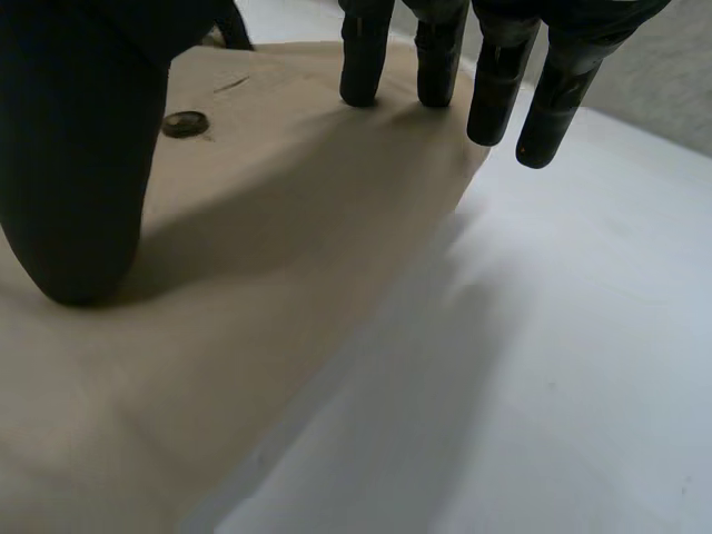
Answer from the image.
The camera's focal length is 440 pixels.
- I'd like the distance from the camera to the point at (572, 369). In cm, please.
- About 18.7 cm from the camera.
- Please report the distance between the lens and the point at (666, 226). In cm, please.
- About 32.3 cm.
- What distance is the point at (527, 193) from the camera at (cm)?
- The point at (527, 193) sits about 31.7 cm away.
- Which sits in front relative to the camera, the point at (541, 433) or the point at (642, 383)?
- The point at (541, 433).
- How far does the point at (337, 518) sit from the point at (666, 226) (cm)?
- Straight line: 32.6 cm.
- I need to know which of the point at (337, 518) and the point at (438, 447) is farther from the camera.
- My answer is the point at (438, 447).
